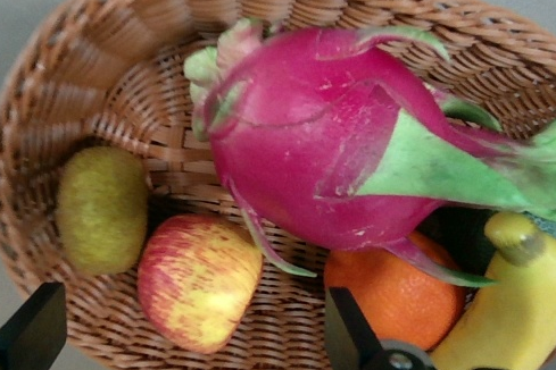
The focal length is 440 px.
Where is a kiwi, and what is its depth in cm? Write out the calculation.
Location: (101, 209)
Edge pixels: (99, 274), (103, 147)
Size in the image = sqrt((103 - 99)^2 + (274 - 147)^2) = 127 px
Physical size ≈ 6.4 cm
Distance = focal length * physical size / size in the image = 440 * 6.4 / 127 = 22.2 cm
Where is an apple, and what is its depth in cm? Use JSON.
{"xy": [198, 278], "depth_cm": 21.7}
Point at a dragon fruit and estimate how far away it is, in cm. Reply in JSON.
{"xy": [323, 141], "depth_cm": 17.0}
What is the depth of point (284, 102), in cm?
17.3
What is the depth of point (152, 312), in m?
0.22
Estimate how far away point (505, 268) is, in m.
0.21
